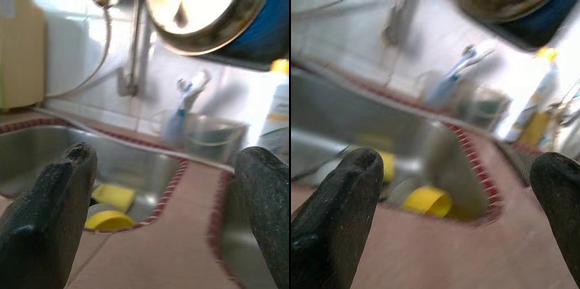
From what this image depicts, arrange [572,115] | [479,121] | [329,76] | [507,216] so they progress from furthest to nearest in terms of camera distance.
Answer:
[572,115] > [479,121] > [329,76] > [507,216]

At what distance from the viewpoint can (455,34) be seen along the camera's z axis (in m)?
0.542

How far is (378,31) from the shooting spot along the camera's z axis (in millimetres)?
517

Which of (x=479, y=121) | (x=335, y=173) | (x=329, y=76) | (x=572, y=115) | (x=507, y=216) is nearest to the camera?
(x=335, y=173)

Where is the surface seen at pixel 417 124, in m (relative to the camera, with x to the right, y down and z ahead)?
(-0.039, -0.045, 0.538)

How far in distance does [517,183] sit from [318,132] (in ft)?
1.343

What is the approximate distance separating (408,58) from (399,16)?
8.8cm

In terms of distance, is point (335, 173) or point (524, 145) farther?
point (524, 145)

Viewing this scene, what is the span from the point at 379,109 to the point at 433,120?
0.116 metres

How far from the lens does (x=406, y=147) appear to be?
1.856ft

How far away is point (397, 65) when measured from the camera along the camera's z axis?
55.9 centimetres

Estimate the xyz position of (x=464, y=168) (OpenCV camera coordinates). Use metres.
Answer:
(0.053, 0.043, 0.438)

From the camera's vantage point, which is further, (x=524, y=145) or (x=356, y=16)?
(x=524, y=145)

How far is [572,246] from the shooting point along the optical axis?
74 mm

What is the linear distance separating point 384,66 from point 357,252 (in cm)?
53.1

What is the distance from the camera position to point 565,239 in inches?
3.09

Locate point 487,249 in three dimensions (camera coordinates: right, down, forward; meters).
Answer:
(0.054, 0.108, 0.249)

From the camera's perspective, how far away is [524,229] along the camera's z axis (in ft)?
1.012

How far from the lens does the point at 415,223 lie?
0.238 meters

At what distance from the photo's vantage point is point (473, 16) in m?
0.517

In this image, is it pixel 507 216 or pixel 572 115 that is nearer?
pixel 507 216

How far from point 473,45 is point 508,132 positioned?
0.218 meters

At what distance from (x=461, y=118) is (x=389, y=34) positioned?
23.6cm
